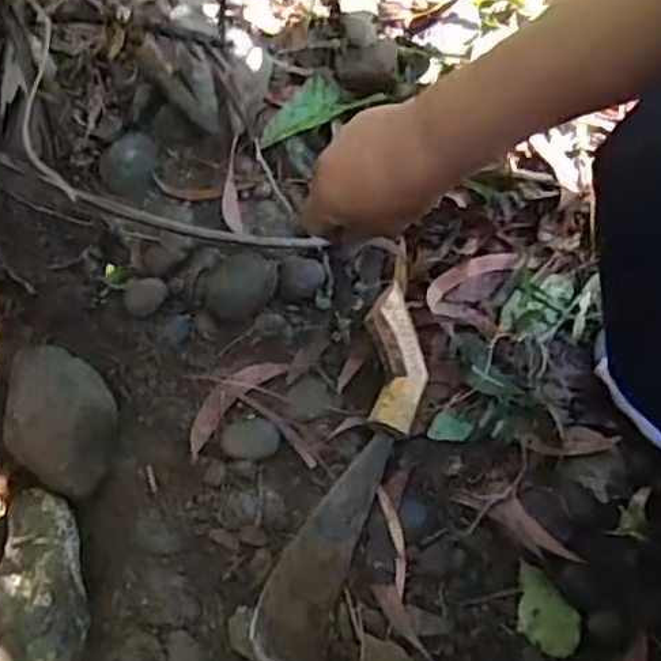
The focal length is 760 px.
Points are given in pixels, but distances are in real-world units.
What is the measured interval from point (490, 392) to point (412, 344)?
0.237 ft

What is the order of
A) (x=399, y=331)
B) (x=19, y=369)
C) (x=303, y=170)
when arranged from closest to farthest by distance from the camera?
(x=19, y=369)
(x=399, y=331)
(x=303, y=170)

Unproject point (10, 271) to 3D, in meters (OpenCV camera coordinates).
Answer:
(-0.270, -0.050, 0.614)

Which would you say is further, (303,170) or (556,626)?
(303,170)

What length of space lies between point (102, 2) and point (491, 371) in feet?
1.65

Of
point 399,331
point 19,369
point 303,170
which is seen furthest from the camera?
point 303,170

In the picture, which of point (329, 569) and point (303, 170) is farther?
point (303, 170)

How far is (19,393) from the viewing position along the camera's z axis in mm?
509

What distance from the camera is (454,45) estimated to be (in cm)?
67.4

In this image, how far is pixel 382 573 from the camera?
575 mm

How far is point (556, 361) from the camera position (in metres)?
0.65

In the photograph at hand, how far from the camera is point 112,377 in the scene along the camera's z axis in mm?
600

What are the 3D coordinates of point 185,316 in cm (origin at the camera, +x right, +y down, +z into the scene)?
(-11.9, -1.2, 61.5)

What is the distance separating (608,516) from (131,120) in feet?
1.66

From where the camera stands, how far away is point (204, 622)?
54.7 centimetres

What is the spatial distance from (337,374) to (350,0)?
13.77 inches

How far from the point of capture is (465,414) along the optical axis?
0.62m

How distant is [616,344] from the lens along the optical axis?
0.56m

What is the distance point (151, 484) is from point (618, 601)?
0.34 m

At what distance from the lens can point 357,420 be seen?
2.024ft

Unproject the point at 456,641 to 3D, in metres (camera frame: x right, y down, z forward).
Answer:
(0.086, 0.217, 0.564)

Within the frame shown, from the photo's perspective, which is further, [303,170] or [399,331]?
[303,170]

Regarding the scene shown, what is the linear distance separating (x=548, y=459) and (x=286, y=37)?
17.53 inches
